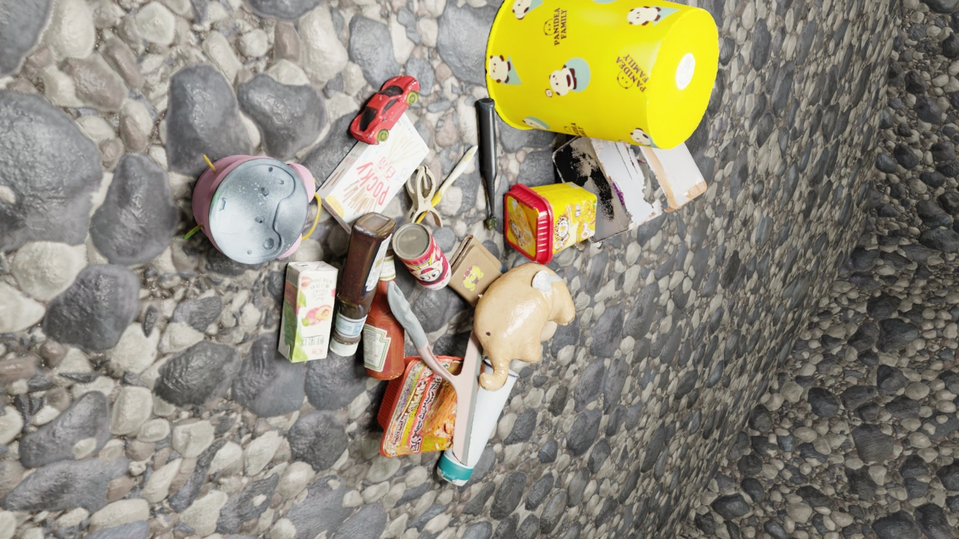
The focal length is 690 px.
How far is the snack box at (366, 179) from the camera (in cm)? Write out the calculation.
Opposite edges: (413, 125), (335, 218)
Real span across the line of sight ~ 15.7 cm
Span in pixels = sqrt((413 - 335)**2 + (218 - 125)**2) = 121 px
Depth = focal length * real span / span in pixels = 690 * 15.7 / 121 = 89.5 cm
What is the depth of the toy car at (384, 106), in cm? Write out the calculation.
Opposite edges: (411, 76), (360, 141)
Real span across the line of sight ~ 10.2 cm
Span in pixels = sqrt((411 - 360)**2 + (141 - 76)**2) = 83 px
Depth = focal length * real span / span in pixels = 690 * 10.2 / 83 = 84.8 cm
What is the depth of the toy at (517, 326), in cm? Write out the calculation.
Opposite edges: (565, 283), (480, 385)
Real span across the line of sight ~ 21.2 cm
Span in pixels = sqrt((565 - 480)**2 + (385 - 283)**2) = 133 px
Depth = focal length * real span / span in pixels = 690 * 21.2 / 133 = 110.0 cm
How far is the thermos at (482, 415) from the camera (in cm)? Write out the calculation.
Opposite edges: (511, 370), (459, 486)
Real span across the line of sight ~ 22.7 cm
Span in pixels = sqrt((511 - 459)**2 + (486 - 370)**2) = 127 px
Depth = focal length * real span / span in pixels = 690 * 22.7 / 127 = 123.3 cm
